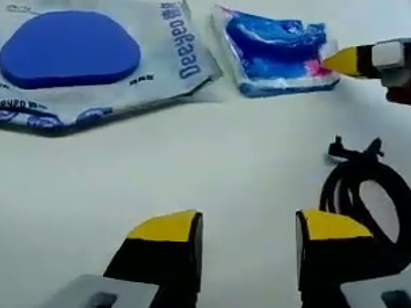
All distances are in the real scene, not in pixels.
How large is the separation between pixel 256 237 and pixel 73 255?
0.108m

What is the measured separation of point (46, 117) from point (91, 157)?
38 mm

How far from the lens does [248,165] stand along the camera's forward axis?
0.649 ft

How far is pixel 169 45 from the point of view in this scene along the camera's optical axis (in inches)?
8.32

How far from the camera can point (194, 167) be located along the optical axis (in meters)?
0.185

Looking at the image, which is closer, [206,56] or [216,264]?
[216,264]

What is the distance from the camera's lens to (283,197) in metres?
0.194

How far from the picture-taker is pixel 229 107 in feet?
0.717

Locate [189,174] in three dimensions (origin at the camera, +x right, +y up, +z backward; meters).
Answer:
(-0.010, -0.013, -0.181)

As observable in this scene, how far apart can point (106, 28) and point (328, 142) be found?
209mm

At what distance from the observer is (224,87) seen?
22.8 centimetres

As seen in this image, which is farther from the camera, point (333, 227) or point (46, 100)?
point (46, 100)

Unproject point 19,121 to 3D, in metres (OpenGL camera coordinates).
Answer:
(-0.115, 0.012, -0.149)

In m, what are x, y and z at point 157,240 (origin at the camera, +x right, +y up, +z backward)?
(-0.017, -0.030, -0.094)

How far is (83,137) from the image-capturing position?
0.554 ft

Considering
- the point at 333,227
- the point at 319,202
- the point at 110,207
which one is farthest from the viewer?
the point at 319,202

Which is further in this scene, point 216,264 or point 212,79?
point 212,79

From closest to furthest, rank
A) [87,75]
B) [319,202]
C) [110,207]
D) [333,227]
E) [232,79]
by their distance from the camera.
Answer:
[333,227] < [110,207] < [87,75] < [319,202] < [232,79]

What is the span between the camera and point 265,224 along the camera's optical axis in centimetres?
18.0

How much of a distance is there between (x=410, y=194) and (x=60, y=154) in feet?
0.905

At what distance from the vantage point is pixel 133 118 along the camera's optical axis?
188 mm

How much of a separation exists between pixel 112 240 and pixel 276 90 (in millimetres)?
180
